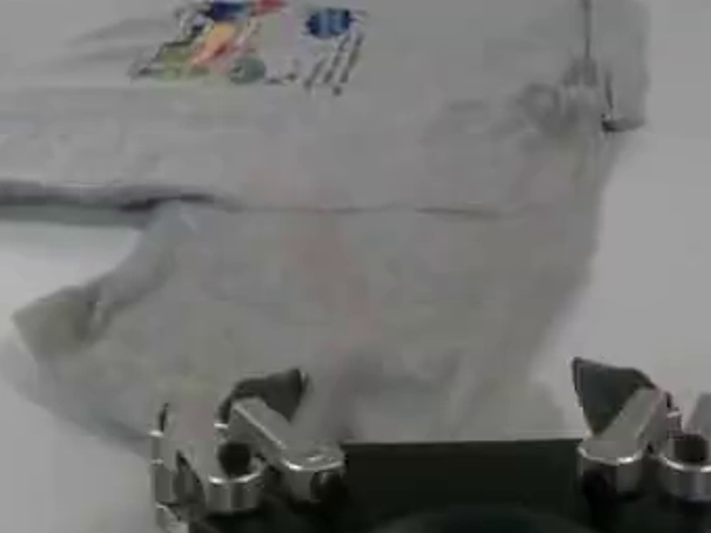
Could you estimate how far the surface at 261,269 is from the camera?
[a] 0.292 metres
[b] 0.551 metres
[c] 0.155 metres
a
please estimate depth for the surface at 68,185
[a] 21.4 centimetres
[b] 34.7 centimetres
b
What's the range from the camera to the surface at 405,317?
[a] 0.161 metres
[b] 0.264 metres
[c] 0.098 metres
b
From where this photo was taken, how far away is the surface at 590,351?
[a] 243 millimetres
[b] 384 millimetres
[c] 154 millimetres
a
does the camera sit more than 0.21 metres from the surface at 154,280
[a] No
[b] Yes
b
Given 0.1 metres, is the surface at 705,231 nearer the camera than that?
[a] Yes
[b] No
b
